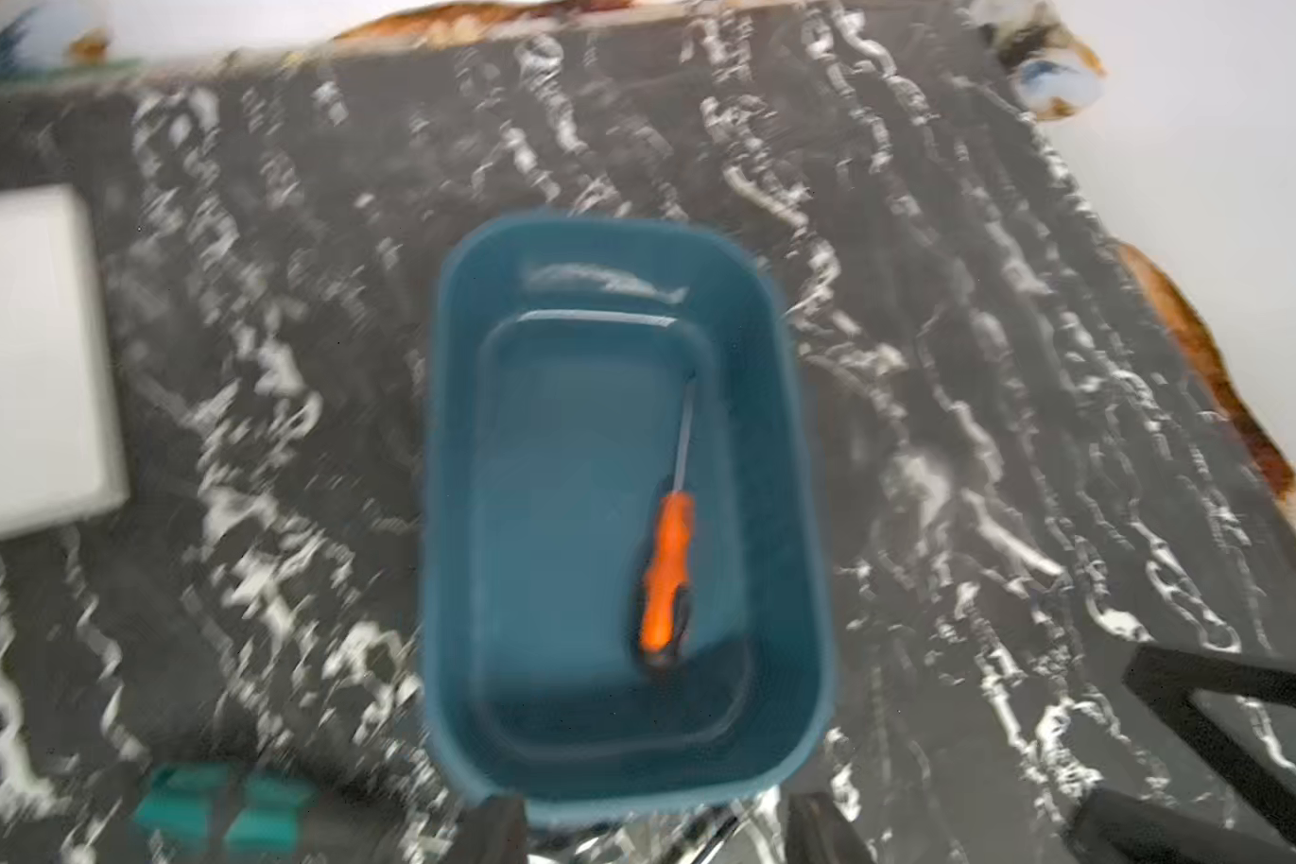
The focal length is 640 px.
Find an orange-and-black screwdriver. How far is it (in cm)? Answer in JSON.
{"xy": [665, 578], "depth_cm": 31.5}
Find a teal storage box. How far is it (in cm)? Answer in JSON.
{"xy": [583, 310], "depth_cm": 35.8}
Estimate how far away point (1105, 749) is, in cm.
35.4
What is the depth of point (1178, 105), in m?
0.50
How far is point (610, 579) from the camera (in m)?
0.32
